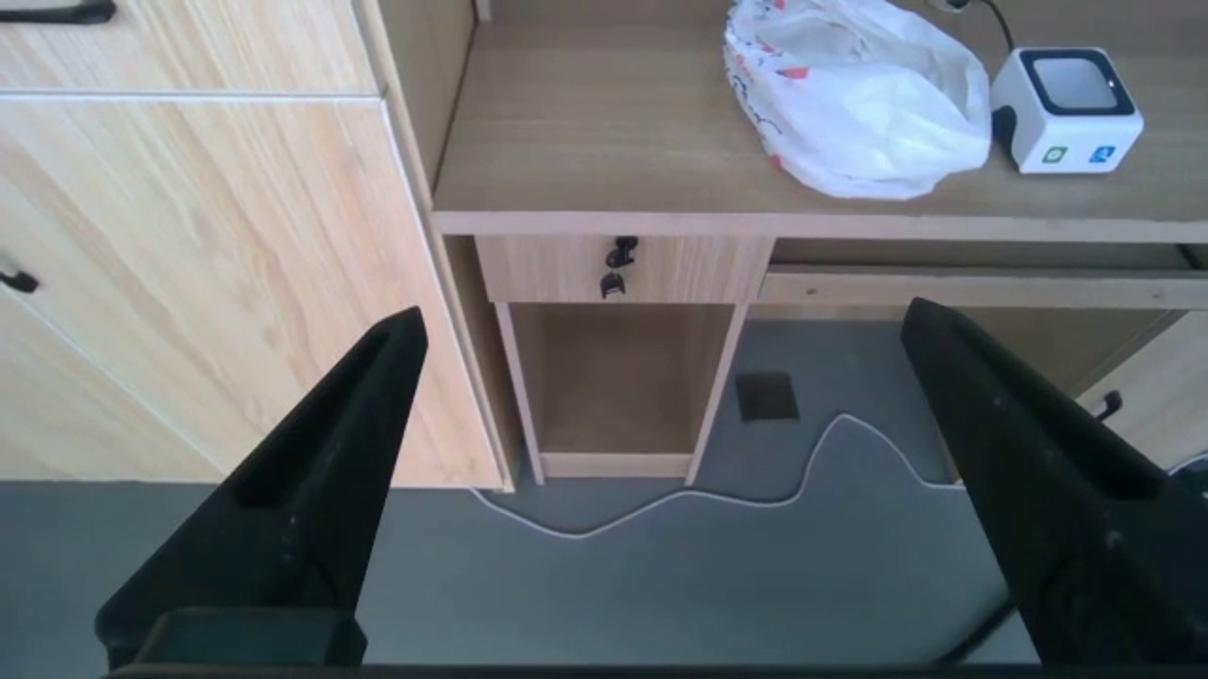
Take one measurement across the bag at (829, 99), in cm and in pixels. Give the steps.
Real size ≈ 24.5 cm
Edge pixels: (737, 99), (989, 99)
Apparent size = 989 - 737 = 252 px
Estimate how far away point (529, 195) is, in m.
0.572
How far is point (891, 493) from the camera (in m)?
1.147
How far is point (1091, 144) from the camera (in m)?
0.580
